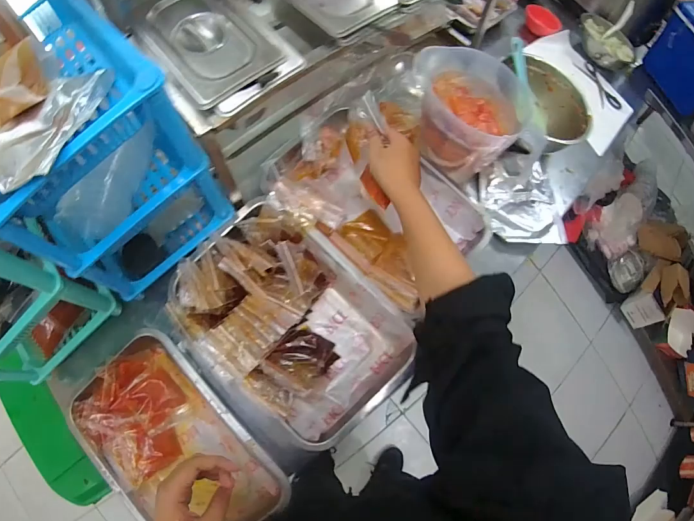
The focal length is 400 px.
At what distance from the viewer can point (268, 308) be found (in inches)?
18.99

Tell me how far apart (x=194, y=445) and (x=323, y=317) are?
257 millimetres

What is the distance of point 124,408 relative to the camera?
45.2 centimetres

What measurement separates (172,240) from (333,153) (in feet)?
0.918

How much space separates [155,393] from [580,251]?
159.1cm

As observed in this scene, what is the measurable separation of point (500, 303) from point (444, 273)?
0.218 ft

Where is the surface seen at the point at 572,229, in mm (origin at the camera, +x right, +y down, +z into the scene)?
(911, -130, 1389)

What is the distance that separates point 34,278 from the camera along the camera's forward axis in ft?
0.999

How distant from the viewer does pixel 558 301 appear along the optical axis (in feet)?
4.854

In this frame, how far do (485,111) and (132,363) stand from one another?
614mm

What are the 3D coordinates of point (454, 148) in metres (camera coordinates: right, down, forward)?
(0.147, -0.148, 0.499)

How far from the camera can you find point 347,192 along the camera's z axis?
59.6 cm

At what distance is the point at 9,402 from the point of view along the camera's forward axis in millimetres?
600

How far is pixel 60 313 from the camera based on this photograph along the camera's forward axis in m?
0.474

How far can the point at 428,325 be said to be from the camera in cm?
37.5

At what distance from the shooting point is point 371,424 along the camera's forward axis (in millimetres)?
1268

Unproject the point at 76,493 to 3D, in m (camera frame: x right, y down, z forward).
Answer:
(-0.549, 0.497, 0.573)

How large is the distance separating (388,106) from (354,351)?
16.21 inches
